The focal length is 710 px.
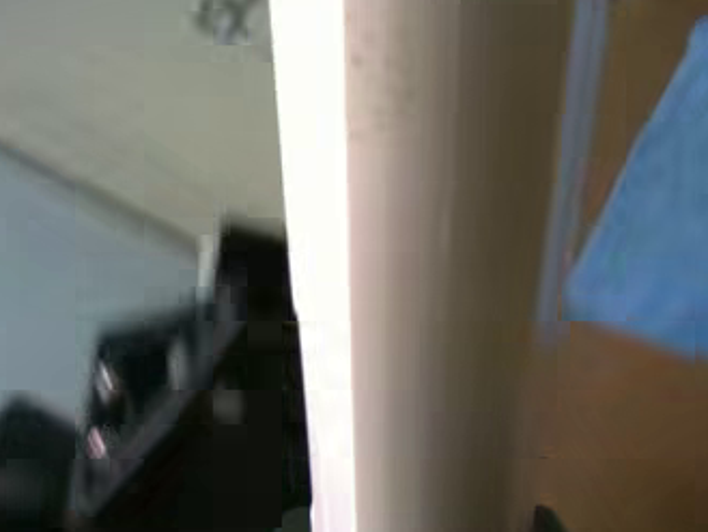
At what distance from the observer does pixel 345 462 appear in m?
0.067

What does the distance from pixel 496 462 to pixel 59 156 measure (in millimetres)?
1776

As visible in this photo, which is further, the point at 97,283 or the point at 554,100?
the point at 97,283

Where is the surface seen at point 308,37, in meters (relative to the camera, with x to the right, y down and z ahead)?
(-0.003, -0.017, 0.055)

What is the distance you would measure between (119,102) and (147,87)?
0.072 meters

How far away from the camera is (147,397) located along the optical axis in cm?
22.1

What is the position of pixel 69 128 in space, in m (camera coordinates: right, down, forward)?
(-0.643, -0.312, 1.684)

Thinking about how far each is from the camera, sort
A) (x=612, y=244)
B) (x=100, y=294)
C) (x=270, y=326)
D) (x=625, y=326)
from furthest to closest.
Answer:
1. (x=100, y=294)
2. (x=612, y=244)
3. (x=625, y=326)
4. (x=270, y=326)

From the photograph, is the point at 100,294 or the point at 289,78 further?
the point at 100,294

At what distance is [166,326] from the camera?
23.6cm

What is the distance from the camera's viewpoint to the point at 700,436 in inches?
16.31

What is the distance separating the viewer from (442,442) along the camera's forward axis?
6.2 cm

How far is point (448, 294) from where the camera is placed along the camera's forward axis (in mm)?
56

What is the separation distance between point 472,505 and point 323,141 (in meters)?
0.036

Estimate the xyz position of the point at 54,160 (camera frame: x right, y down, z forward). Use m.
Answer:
(-0.677, -0.238, 1.682)

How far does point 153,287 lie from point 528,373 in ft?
5.589

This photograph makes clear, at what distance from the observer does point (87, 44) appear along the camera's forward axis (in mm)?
1679

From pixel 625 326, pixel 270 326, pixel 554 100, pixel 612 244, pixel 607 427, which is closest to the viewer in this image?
pixel 554 100

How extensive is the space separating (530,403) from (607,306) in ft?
1.867

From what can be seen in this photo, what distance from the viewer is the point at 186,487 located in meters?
0.200

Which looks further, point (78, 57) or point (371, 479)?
point (78, 57)

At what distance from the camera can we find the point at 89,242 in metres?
1.684
